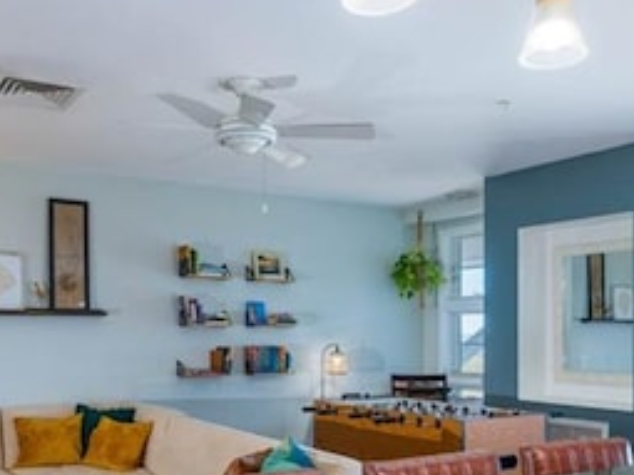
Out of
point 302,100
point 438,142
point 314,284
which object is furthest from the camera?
point 314,284

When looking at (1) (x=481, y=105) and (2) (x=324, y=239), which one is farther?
(2) (x=324, y=239)

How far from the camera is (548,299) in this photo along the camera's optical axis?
5.71 meters

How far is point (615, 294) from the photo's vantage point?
17.8 ft

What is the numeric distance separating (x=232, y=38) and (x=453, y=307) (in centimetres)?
465

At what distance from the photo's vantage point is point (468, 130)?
4.62m

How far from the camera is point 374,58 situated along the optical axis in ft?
11.2

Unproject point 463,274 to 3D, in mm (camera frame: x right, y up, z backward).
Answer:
(1383, -381, -7153)

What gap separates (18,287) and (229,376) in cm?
188

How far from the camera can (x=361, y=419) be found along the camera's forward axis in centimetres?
484

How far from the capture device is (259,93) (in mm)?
3723

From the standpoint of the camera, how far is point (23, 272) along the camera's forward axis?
5.08 metres

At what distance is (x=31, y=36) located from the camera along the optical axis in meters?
3.02

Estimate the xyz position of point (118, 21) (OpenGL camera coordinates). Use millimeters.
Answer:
(-788, 839, -2910)

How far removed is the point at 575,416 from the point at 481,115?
235cm

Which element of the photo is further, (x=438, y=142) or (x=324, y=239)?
(x=324, y=239)

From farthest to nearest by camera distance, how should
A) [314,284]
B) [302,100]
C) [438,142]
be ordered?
[314,284], [438,142], [302,100]

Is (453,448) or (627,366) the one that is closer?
(453,448)

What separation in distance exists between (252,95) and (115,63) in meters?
0.63

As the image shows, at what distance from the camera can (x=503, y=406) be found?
577 centimetres

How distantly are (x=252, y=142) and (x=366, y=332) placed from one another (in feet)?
12.4

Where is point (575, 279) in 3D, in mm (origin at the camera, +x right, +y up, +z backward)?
(1920, -339, -5671)

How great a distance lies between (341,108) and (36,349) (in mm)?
2795
